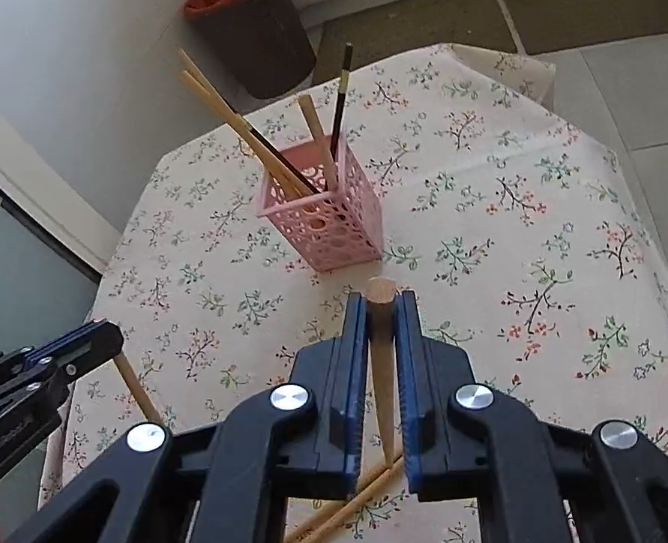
farther object (the spot at pixel x=593, y=25 | the spot at pixel x=353, y=101):
spot at pixel x=593, y=25
measured depth of the spot at pixel x=1, y=85 (m):
0.547
point-to-point distance the spot at pixel x=619, y=51–the spot at pixel x=513, y=336 (m):
0.777
nearest to cam (the spot at pixel x=619, y=51|the spot at pixel x=450, y=137):
spot at pixel x=450, y=137
depth to the spot at pixel x=513, y=336 (m):
0.337
the spot at pixel x=353, y=101–the spot at pixel x=1, y=85 distance (m):
0.561
the spot at pixel x=306, y=261 z-depth (m):
0.430
